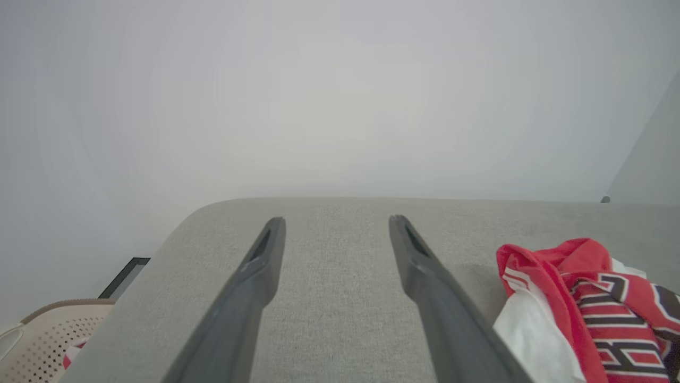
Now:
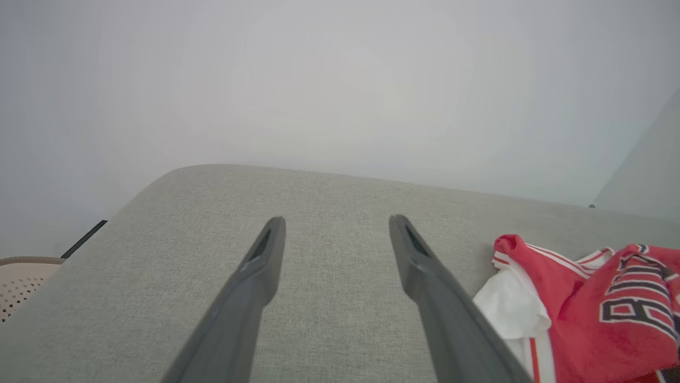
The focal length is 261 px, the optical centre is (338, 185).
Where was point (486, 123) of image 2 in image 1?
[487, 131]
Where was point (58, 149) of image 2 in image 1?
[91, 198]
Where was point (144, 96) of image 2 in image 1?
[166, 143]
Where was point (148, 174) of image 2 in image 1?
[174, 213]
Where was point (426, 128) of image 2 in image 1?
[429, 143]
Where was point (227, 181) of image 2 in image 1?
[248, 216]
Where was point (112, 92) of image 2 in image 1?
[137, 142]
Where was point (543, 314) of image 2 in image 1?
[549, 321]
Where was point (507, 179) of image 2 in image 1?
[515, 182]
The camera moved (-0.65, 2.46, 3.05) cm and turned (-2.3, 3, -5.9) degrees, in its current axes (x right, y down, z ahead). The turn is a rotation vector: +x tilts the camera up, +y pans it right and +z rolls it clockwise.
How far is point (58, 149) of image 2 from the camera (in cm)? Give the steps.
In image 1: (91, 198)
Lens distortion: too large to triangulate
Depth by eye ≈ 57.5 cm
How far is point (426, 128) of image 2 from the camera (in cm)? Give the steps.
In image 1: (429, 143)
Lens distortion: small
Corrected for the turn = (429, 143) rotated by (2.3, -3, 5.9) degrees = (419, 142)
Parallax in y = 142 - 128 = 14 px
Pixels from centre = 142 - 185 = -43 px
Depth = (focal length * move down - pixels from centre * move ahead) / parallax = (261 * 2.46 - (-43) * 3.05) / 14 = (642.06 - (-131.15)) / 14 = 773.21 / 14 = 55.2 cm
